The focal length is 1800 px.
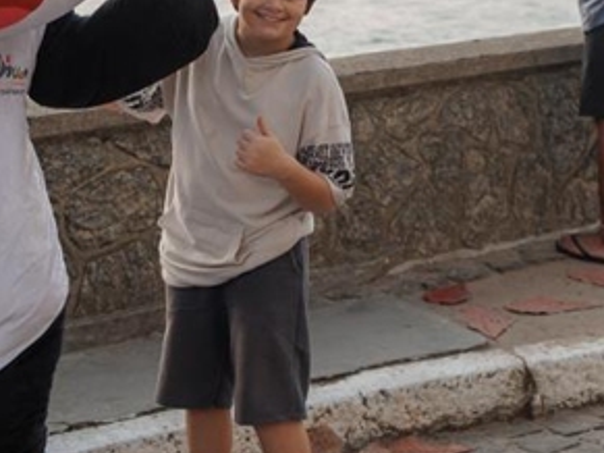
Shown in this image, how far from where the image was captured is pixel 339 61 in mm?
7042

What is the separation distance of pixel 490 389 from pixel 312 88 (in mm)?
1777

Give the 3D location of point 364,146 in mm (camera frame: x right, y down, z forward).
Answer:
(235, -302, 6795)

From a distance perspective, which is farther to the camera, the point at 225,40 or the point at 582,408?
the point at 582,408

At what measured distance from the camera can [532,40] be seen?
7543 mm

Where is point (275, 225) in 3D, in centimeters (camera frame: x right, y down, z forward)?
(-6, 0, 423)

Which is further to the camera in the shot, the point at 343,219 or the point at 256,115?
the point at 343,219

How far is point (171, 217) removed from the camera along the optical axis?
4.32m

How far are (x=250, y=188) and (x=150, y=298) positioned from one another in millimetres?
2066

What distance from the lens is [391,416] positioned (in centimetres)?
548

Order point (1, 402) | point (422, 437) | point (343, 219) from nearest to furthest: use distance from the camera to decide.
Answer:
point (1, 402) → point (422, 437) → point (343, 219)

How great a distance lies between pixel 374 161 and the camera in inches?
270

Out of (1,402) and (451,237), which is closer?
(1,402)

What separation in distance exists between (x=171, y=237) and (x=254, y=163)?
34cm

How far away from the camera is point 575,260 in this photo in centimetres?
723

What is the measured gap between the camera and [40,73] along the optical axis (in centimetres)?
407

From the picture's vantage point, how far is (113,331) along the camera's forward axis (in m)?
6.10

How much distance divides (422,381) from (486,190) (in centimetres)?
183

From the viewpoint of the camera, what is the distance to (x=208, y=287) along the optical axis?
168 inches

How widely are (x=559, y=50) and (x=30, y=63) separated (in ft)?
12.5

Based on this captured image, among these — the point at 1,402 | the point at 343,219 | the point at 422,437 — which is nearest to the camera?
the point at 1,402

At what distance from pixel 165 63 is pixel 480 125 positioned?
3268mm

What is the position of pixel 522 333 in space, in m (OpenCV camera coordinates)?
(0.75, 0.36, 6.18)
